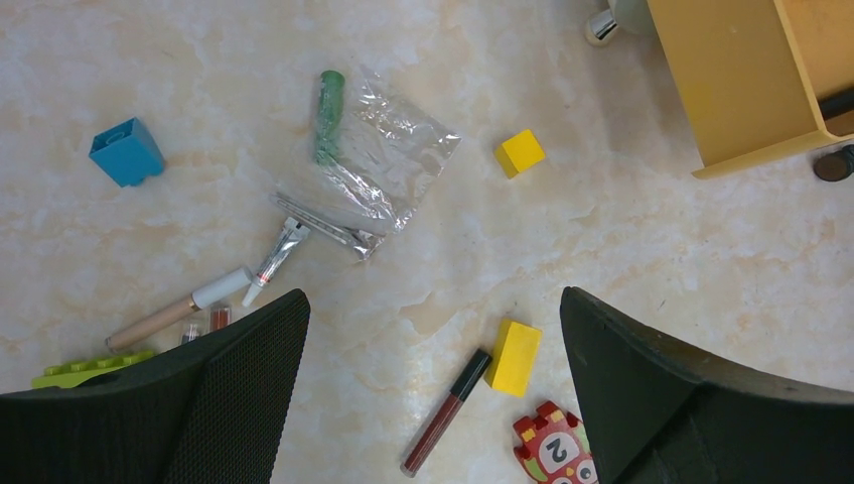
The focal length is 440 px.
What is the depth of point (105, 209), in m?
0.31
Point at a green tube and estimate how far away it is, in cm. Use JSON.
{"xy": [327, 111], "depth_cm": 31.7}
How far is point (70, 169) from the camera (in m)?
0.31
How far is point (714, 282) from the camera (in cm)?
35.5
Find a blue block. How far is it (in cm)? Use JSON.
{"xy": [126, 151], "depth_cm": 29.0}
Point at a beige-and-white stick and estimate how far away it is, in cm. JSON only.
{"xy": [181, 308], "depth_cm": 30.2}
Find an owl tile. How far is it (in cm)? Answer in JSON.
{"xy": [552, 449], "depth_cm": 31.5}
